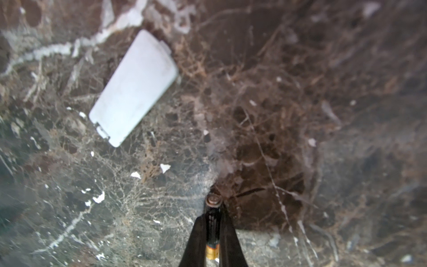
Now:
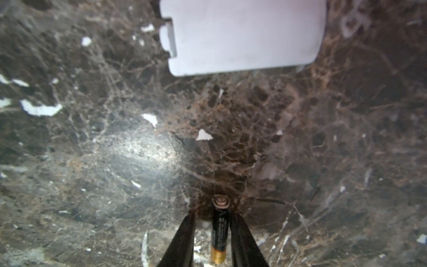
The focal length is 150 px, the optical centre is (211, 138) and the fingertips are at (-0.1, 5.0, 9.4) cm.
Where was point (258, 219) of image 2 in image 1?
[253, 215]
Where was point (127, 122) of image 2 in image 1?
[128, 183]
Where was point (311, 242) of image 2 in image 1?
[336, 220]
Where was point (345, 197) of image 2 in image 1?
[325, 148]
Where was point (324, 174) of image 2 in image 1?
[275, 140]
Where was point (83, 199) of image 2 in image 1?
[141, 243]
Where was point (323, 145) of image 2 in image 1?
[248, 116]
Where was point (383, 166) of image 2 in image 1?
[339, 88]
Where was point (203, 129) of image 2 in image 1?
[161, 163]
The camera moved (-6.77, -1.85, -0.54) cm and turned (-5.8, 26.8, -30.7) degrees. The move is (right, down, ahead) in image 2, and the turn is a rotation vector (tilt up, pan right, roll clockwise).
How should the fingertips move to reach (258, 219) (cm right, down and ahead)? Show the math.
In image 1: (253, 215)
Lens distortion: small
With the camera's turn undone = (253, 215) rotated by (5.8, -26.8, 30.7) degrees = (143, 192)
Shift in x = 143 − 258 = -115 px
Pixels from centre = 143 − 211 = -68 px
Depth = (focal length × move right − pixels from centre × move ahead) ÷ shift = (150 × (-6.77) − (-68) × (-0.54)) ÷ (-115) = (-1015.5 − 36.72) ÷ (-115) = -1052.22 ÷ (-115) = 9.1 cm
Right of the camera ≈ 2.8 cm
Down from the camera ≈ 4.6 cm
Offset = (right, down, depth) − fingertips = (2.8, 4.6, 9.1) − (-0.1, 5.0, 9.4) = (2.9, -0.4, -0.3) cm
If I closed now, would that point be between the fingertips? maybe
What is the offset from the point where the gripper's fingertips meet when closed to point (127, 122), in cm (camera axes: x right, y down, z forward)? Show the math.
In image 1: (128, 183)
Lens distortion: small
With the camera's turn undone = (128, 183) rotated by (5.8, -26.8, 30.7) degrees = (-21, 87)
Shift in x = -21 − 127 = -148 px
Pixels from centre = -21 − 211 = -232 px
Depth = (focal length × move right − pixels from centre × move ahead) ÷ shift = (150 × (-6.77) − (-232) × (-0.54)) ÷ (-148) = (-1015.5 − 125.28) ÷ (-148) = -1140.78 ÷ (-148) = 7.7 cm
Right of the camera = (x − centre x) × depth ÷ focal length = (127 − 211) × 7.7 ÷ 150 = -4.3 cm
Down from the camera = (y − centre y) × depth ÷ focal length = (122 − 138) × 7.7 ÷ 150 = -0.8 cm
Offset = (right, down, depth) − fingertips = (-4.3, -0.8, 7.7) − (-0.1, 5.0, 9.4) = (-4.2, -5.8, -1.7) cm
If I closed now, would that point be between the fingertips? no
